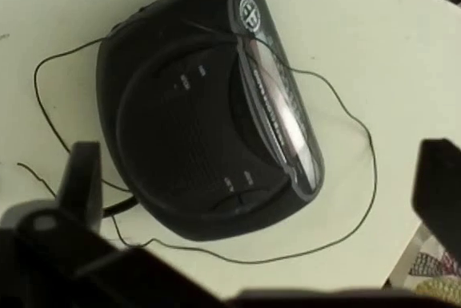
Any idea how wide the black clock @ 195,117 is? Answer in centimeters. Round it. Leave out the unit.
11
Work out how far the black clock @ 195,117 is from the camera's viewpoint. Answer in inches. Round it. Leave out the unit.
11
